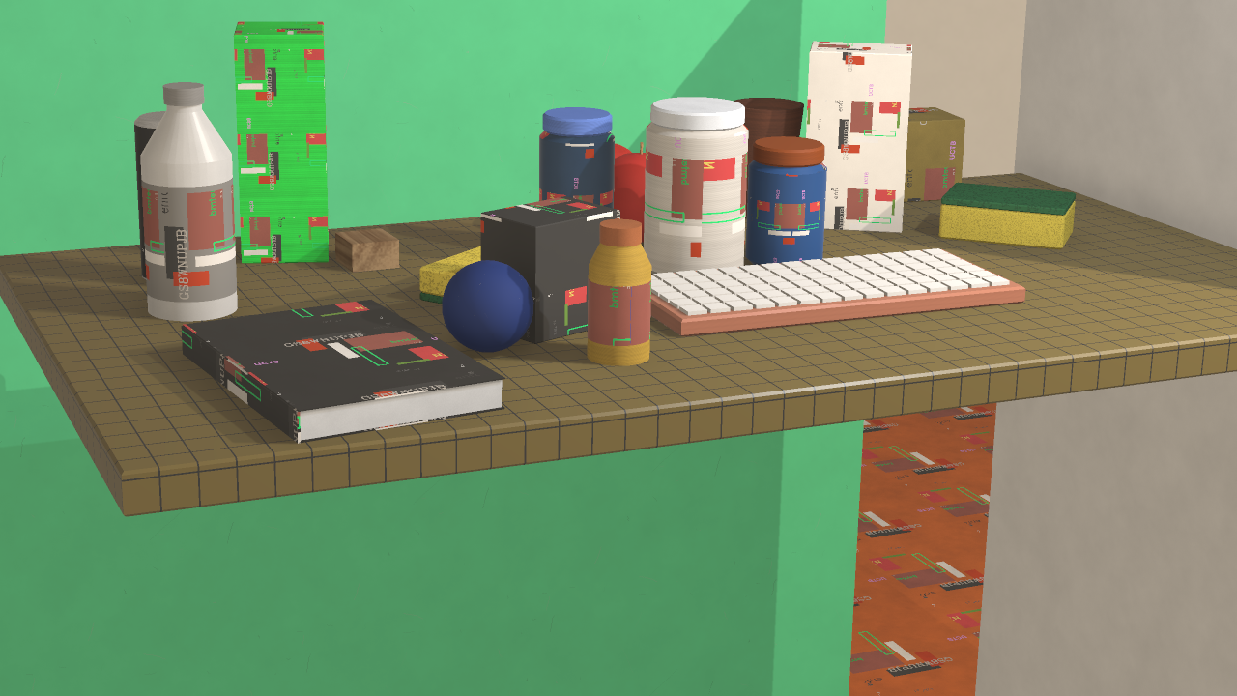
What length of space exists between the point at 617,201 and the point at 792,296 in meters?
0.247

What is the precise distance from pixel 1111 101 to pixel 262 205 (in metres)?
0.822

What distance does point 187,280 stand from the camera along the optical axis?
5.183 feet

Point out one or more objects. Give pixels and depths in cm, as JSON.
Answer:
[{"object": "keyboard", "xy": [823, 291], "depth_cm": 164.0}]

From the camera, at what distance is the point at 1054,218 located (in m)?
1.844

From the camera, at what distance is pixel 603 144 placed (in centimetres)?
175.3

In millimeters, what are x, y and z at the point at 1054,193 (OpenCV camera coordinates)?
(395, -140, 1897)

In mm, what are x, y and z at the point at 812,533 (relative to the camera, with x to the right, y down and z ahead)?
(238, 227, 2572)

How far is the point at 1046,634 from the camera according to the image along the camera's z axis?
86.77 inches

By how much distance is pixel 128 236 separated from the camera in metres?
2.129

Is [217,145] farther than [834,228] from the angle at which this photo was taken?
No

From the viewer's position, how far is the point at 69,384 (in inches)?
56.80

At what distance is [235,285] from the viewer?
161.3 cm

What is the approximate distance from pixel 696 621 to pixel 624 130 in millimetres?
618

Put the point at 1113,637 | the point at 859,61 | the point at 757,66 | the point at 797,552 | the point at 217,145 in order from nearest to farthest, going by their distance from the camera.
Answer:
the point at 217,145 → the point at 859,61 → the point at 1113,637 → the point at 757,66 → the point at 797,552

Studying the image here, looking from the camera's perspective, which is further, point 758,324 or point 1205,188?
point 1205,188

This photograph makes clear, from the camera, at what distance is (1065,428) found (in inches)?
84.02

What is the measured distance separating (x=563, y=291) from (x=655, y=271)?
7.46 inches
